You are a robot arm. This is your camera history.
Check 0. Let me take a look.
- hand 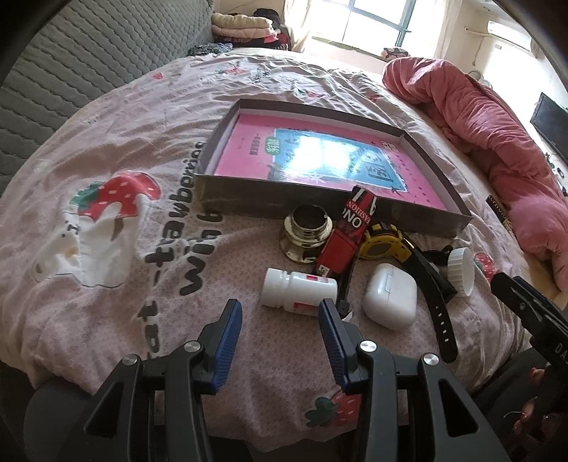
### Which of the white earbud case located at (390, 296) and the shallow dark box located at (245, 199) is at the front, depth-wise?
the white earbud case

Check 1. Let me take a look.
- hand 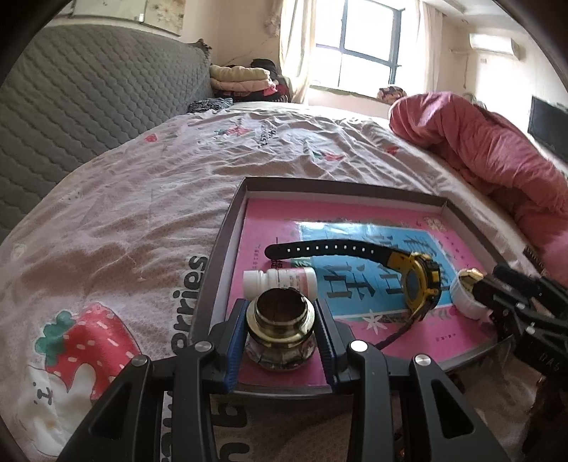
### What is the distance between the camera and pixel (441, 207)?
0.266 m

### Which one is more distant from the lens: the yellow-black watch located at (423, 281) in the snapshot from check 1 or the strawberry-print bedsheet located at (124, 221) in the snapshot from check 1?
the strawberry-print bedsheet

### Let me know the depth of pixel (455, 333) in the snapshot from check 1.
0.126 m

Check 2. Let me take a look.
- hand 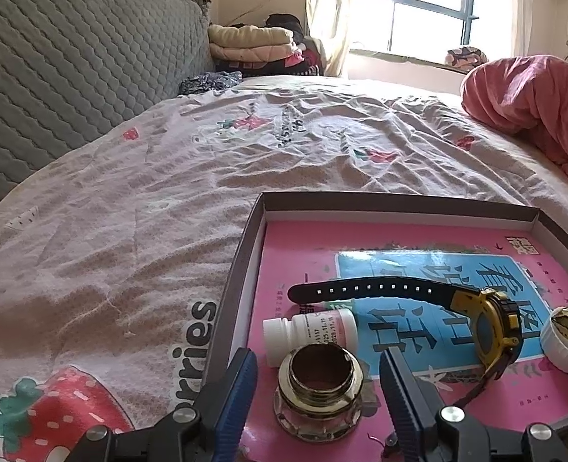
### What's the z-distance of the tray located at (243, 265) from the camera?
0.200 m

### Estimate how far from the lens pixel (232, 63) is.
1.641 m

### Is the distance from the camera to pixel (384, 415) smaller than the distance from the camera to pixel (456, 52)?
yes

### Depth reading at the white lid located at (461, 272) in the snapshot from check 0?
0.152 m

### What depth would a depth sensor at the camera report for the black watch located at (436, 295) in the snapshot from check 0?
0.151 m

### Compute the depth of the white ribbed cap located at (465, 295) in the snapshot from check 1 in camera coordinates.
0.137 m

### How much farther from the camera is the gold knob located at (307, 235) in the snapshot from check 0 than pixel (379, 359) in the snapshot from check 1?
0.089 m

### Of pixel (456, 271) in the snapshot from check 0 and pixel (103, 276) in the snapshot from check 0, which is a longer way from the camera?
pixel (456, 271) in the snapshot from check 0

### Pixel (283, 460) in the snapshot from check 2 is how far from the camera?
0.109 m

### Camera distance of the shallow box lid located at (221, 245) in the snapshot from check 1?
0.159 m

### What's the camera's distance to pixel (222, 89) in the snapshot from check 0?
0.378 m

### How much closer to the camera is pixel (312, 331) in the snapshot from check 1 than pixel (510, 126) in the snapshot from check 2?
0.628 m

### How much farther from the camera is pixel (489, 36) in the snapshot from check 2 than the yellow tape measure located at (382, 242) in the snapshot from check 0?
2.171 m

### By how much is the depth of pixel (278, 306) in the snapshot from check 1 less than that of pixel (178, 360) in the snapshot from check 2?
0.059 m

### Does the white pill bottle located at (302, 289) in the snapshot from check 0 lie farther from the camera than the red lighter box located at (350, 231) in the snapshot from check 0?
no

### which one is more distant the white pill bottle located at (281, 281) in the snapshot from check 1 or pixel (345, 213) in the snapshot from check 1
pixel (345, 213) in the snapshot from check 1

